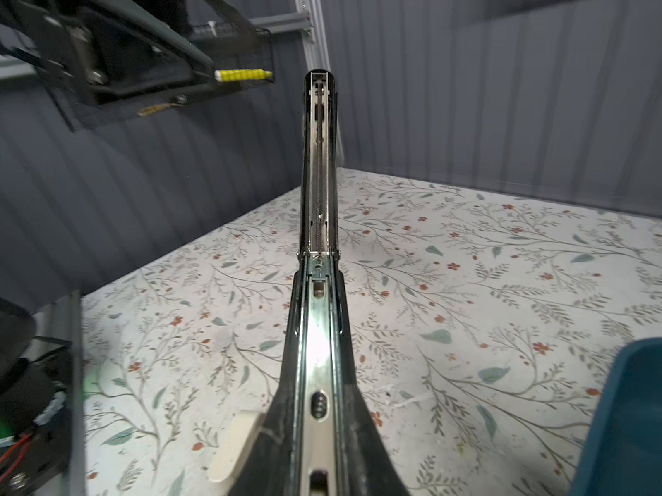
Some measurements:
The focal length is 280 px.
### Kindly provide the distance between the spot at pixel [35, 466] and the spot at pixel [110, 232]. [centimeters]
I get 42.1 centimeters.

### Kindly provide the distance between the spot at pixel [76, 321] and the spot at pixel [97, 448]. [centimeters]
I get 28.5 centimeters.

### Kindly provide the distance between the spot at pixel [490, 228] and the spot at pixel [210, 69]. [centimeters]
I get 46.1 centimeters.

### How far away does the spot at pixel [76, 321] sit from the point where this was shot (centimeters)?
Estimated at 47.3 centimeters.

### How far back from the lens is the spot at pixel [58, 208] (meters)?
About 0.512 meters from the camera.

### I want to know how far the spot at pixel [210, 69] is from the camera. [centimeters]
Somewhere near 16.0 centimeters.

